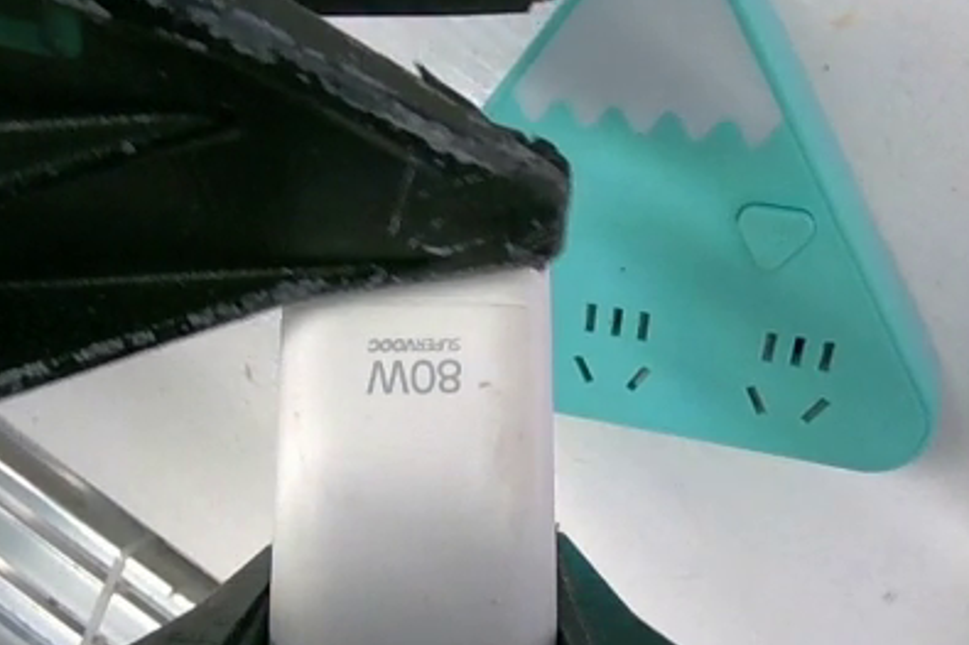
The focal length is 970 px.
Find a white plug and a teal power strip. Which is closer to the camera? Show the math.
White plug: pixel (410, 614), depth ≈ 10.1 cm
Teal power strip: pixel (732, 302), depth ≈ 22.0 cm
Depths: 10.1 < 22.0
Answer: white plug
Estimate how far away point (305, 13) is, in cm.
7.8
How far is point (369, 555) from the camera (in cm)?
10.3
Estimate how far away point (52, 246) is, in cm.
9.3
